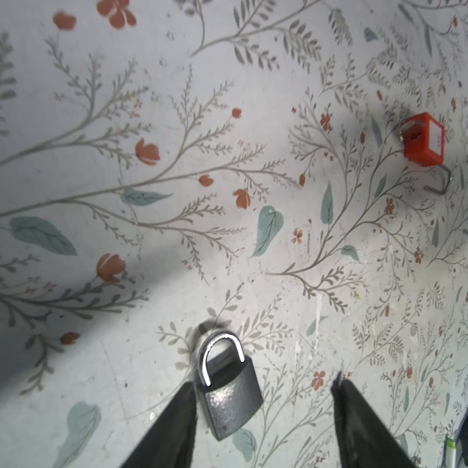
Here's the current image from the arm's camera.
- claw alignment to the red padlock: Right 0.158 m, then up 0.050 m.
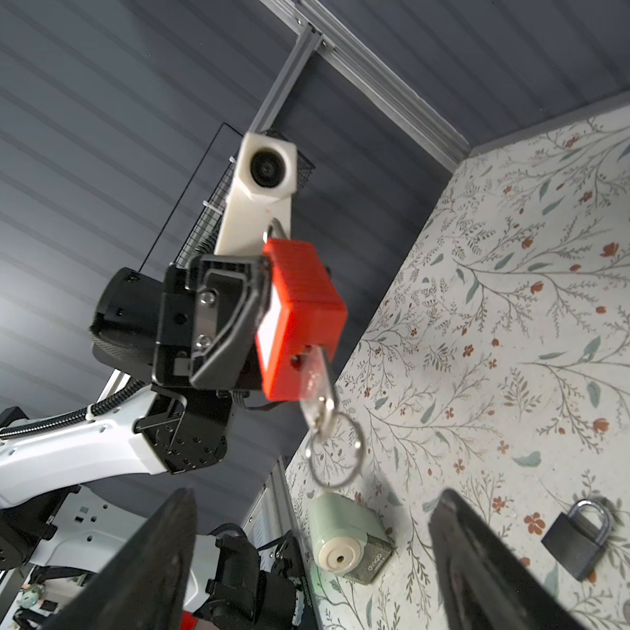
- claw alignment to the red padlock: Left 0.003 m, then up 0.037 m.
